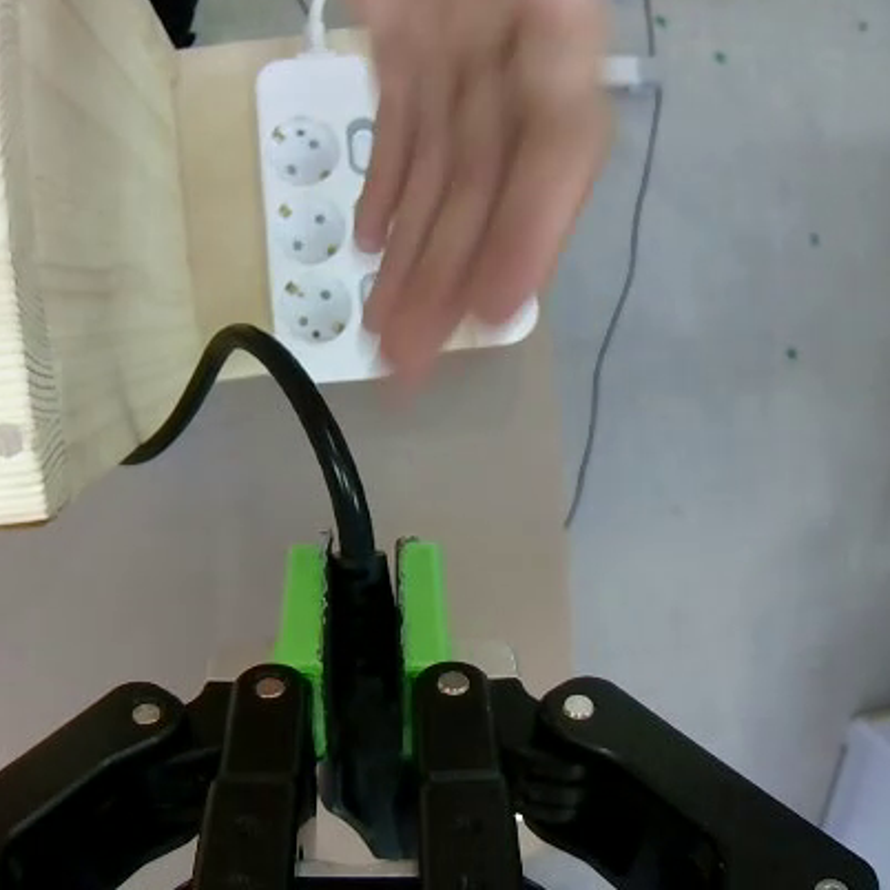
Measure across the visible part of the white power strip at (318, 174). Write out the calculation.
Actual span ≈ 17.9 cm
Opposite edges: (314, 51), (327, 381)
Span in pixels = √((327 − 314)² + (381 − 51)²) = 330 px
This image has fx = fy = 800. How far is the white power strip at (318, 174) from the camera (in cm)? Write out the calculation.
Depth = focal length × actual span ÷ span in pixels = 800 × 17.9 ÷ 330 = 43.4 cm
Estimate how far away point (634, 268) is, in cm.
145.0
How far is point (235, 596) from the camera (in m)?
0.525
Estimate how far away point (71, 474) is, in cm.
19.2
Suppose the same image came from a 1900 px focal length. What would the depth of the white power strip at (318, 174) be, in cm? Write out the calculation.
Depth = focal length × actual span ÷ span in pixels = 1900 × 17.9 ÷ 330 = 103.1 cm
